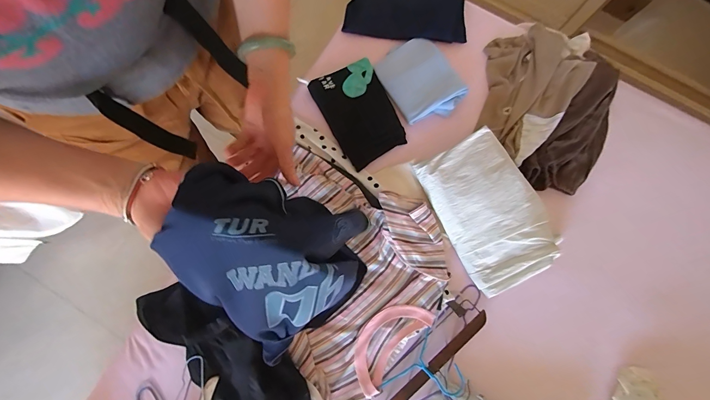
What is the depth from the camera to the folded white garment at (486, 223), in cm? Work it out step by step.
Edge pixels: (456, 145), (529, 278)
Physical span parallel to the image plane: about 33.9 cm
Span in pixels = sqrt((529 - 456)^2 + (278 - 145)^2) = 152 px
Focal length: about 320 px
Depth = focal length * physical span / span in pixels = 320 * 33.9 / 152 = 71.4 cm
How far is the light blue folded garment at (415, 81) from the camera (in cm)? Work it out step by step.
Edge pixels: (399, 45), (448, 115)
Physical span parallel to the image plane: about 21.0 cm
Span in pixels = sqrt((448 - 399)^2 + (115 - 45)^2) = 85 px
Depth = focal length * physical span / span in pixels = 320 * 21.0 / 85 = 79.1 cm
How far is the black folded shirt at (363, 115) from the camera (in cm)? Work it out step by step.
Edge pixels: (335, 71), (382, 155)
Physical span parallel to the image plane: about 23.9 cm
Span in pixels = sqrt((382 - 335)^2 + (155 - 71)^2) = 96 px
Depth = focal length * physical span / span in pixels = 320 * 23.9 / 96 = 79.7 cm
